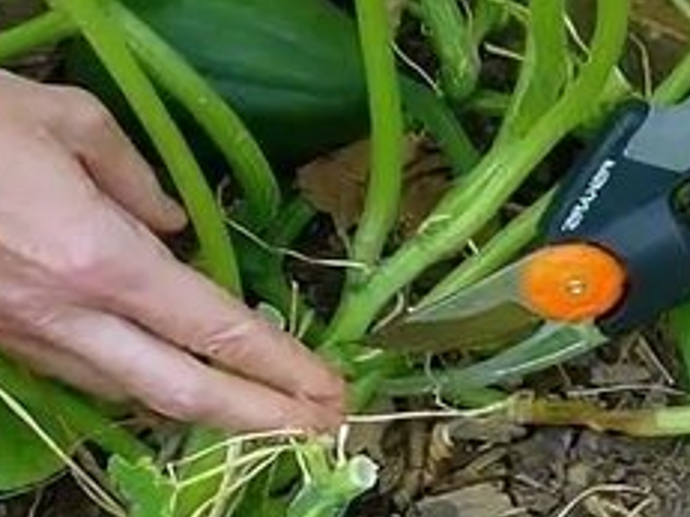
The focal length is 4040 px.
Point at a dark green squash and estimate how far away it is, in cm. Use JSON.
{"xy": [249, 58], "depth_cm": 141.3}
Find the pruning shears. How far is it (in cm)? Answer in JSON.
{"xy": [640, 228], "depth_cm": 128.7}
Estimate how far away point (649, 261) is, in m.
1.284
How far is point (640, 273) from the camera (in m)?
1.287
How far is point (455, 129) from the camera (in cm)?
143.4
